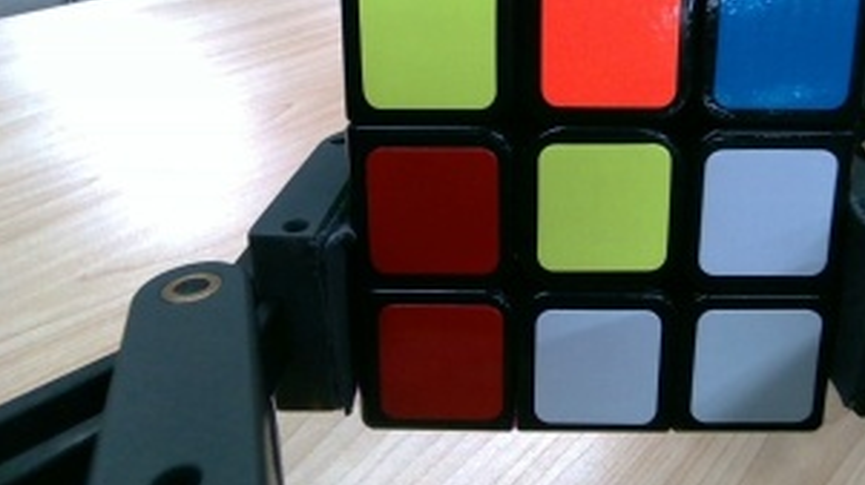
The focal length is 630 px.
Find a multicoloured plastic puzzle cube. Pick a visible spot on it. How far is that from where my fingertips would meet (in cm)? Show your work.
Where the fingertips would meet: pixel (563, 168), depth ≈ 11.2 cm
Multicoloured plastic puzzle cube: pixel (604, 93), depth ≈ 7.6 cm
Ahead = object depth − fingertip depth = 7.6 − 11.2 = -3.6 cm
Right of the fingertips ≈ 0.2 cm
Down from the fingertips ≈ -1.0 cm
Straight-line distance = √(ahead² + right² + down²) = √((-3.6)² + 0.2² + (-1.0)²) = 3.7 cm
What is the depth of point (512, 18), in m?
0.07
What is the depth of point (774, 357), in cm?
7.9
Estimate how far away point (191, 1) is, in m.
0.42
